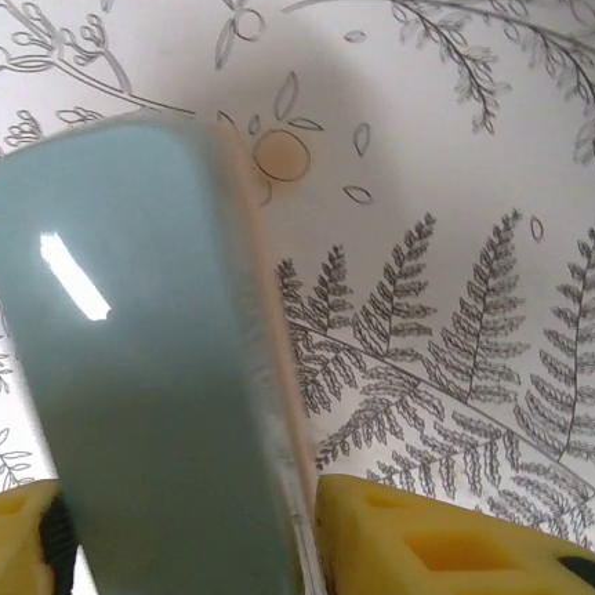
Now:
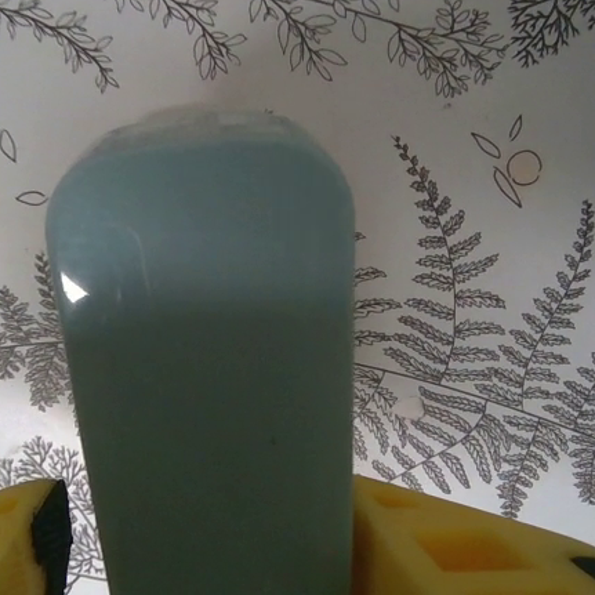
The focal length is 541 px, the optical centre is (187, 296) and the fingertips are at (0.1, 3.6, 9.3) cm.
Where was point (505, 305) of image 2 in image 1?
out of view
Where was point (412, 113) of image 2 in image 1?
out of view
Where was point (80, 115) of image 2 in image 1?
[443, 143]
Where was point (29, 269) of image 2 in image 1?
[321, 255]
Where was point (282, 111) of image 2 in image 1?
out of view
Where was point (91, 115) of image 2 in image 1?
[453, 147]
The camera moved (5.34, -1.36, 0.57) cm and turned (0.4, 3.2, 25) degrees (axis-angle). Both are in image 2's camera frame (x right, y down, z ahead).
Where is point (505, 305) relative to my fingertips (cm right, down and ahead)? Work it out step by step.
Same point in image 1: out of view, so can't triangulate
Depth by eye ≈ 11.9 cm
Right of the camera = (x − centre x) × depth / focal length = (505 − 187) × 11.9 / 541 = 7.0 cm
Down from the camera = (y − centre y) × depth / focal length = (305 − 296) × 11.9 / 541 = 0.2 cm
From the fingertips = (right, down, depth) − fingertips = (7.0, 0.2, 11.9) − (0.1, 3.6, 9.3) = (6.9, -3.4, 2.6) cm
Is that point where the fingertips would close? no
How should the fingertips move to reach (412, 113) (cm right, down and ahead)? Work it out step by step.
Same point in image 1: out of view, so can't triangulate
Depth by eye ≈ 11.2 cm
Right of the camera = (x − centre x) × depth / focal length = (412 − 187) × 11.2 / 541 = 4.7 cm
Down from the camera = (y − centre y) × depth / focal length = (113 − 296) × 11.2 / 541 = -3.8 cm
From the fingertips = (right, down, depth) − fingertips = (4.7, -3.8, 11.2) − (0.1, 3.6, 9.3) = (4.6, -7.4, 1.9) cm
Is that point where the fingertips would close? no
